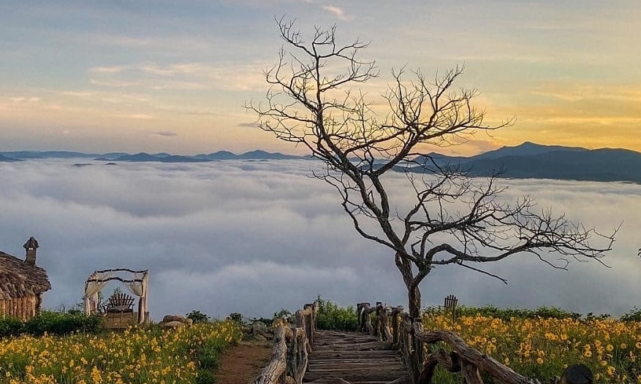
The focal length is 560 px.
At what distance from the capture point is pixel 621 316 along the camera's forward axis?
2404 cm

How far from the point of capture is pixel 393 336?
13548 mm

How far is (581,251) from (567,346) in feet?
19.6

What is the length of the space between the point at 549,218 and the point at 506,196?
121cm

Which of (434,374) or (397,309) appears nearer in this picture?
(434,374)

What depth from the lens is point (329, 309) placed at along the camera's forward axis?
23.6 meters

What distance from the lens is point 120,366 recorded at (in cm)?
1031

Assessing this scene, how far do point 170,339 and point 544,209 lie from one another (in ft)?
32.9

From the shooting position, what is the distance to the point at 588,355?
7.49 m

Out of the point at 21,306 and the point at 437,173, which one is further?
the point at 21,306

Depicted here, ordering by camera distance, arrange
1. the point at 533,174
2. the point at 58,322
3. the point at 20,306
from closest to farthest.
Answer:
1. the point at 58,322
2. the point at 20,306
3. the point at 533,174

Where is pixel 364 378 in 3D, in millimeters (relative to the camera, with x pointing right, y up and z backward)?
(804, -3430, -10277)

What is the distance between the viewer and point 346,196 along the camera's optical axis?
1657 cm

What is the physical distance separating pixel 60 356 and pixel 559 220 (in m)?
12.5

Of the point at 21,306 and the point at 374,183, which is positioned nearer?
the point at 374,183

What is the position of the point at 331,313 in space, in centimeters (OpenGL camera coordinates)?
(45, -500, -2301)

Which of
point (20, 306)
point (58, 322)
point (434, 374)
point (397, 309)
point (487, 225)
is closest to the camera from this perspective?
point (434, 374)

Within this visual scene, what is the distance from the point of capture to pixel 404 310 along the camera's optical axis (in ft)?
41.7

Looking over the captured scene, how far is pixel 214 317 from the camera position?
2417cm

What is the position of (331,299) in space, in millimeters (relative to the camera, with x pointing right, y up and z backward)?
(483, -4791, -24911)

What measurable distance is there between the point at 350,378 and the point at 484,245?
662cm

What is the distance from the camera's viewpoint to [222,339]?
14.5m

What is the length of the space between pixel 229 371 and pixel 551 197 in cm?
1250
